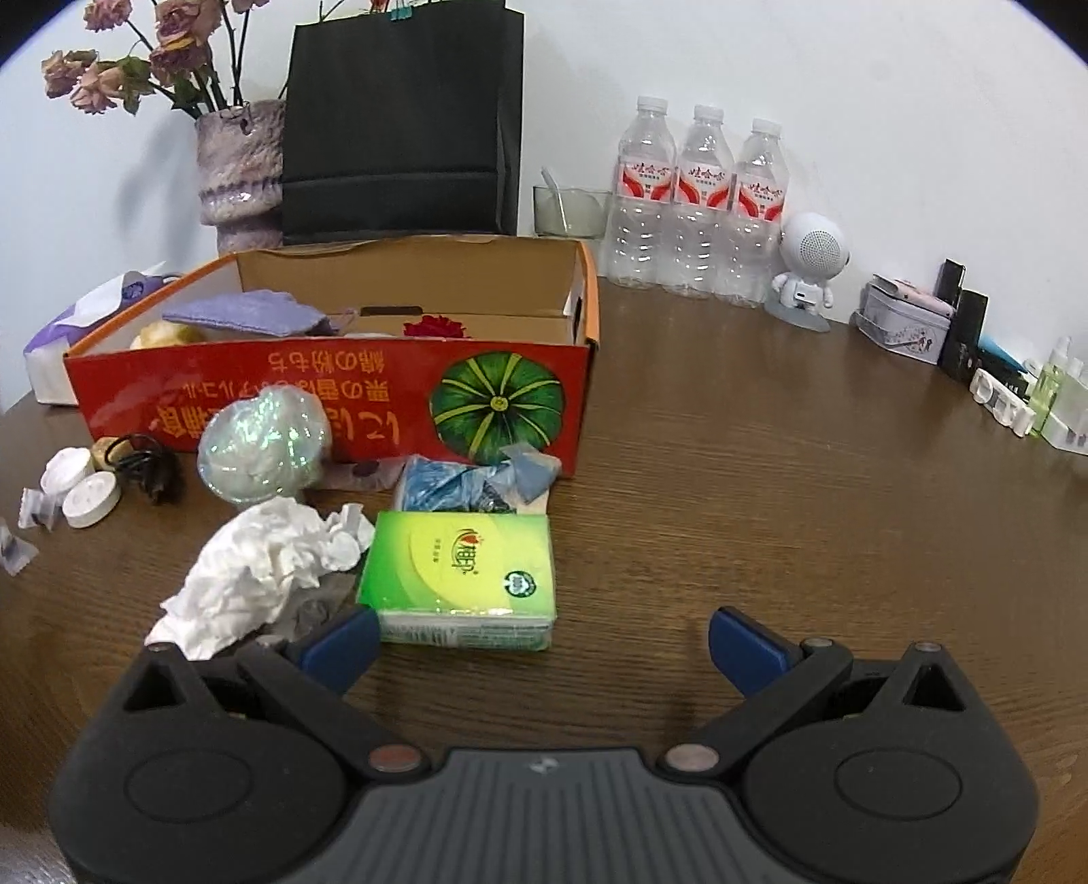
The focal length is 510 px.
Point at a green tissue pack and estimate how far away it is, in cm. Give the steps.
Location: (463, 579)
Edges: (362, 573), (555, 581)
Size in pixels = sqrt((555 - 362)**2 + (581 - 573)**2) = 193 px
Real size ~ 6.8 cm
Distance = focal length * real size / size in pixels = 510 * 6.8 / 193 = 18.0 cm
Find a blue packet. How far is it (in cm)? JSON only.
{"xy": [470, 483], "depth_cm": 20.8}
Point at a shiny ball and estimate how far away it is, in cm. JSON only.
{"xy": [262, 446], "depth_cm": 17.7}
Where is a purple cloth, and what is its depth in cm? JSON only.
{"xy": [252, 313], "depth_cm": 26.9}
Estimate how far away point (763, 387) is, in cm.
35.5
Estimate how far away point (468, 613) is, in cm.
15.8
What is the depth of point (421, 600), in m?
0.161
